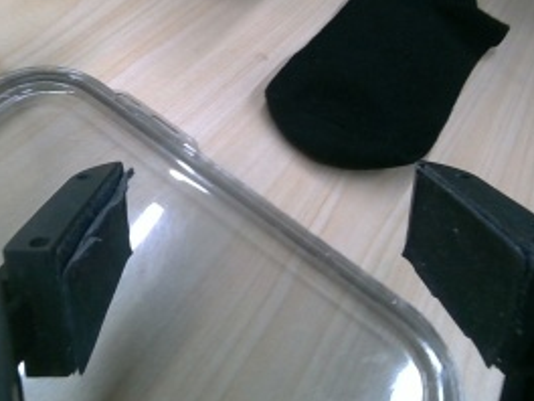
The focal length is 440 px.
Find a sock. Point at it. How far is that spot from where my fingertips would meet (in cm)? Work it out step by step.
Where the fingertips would meet: at (264, 191), depth ≈ 11.4 cm
Sock: at (361, 94), depth ≈ 21.0 cm
Ahead = object depth - fingertip depth = 21.0 - 11.4 = 9.6 cm
Right of the fingertips ≈ 5.5 cm
Down from the fingertips ≈ -4.0 cm
Straight-line distance = √(ahead² + right² + down²) = √(9.6² + 5.5² + (-4.0)²) = 11.8 cm
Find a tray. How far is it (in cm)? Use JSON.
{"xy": [251, 321], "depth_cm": 14.6}
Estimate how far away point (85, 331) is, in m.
0.077
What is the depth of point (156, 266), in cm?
14.9
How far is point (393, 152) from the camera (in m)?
0.193
